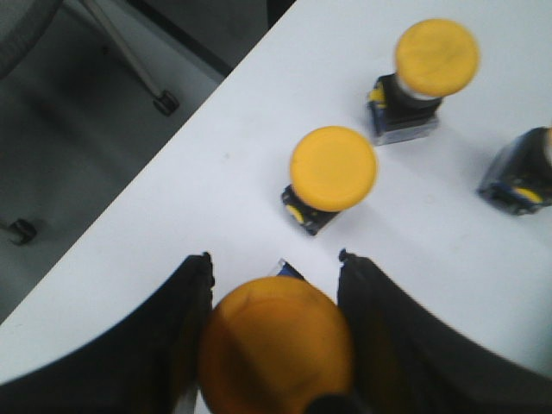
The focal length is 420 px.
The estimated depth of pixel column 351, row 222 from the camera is 25 cm.
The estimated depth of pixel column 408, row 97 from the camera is 21 cm.
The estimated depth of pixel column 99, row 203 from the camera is 102 cm.
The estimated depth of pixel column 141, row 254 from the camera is 25 cm.
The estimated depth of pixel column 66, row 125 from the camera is 108 cm.
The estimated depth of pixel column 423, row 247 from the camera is 25 cm.
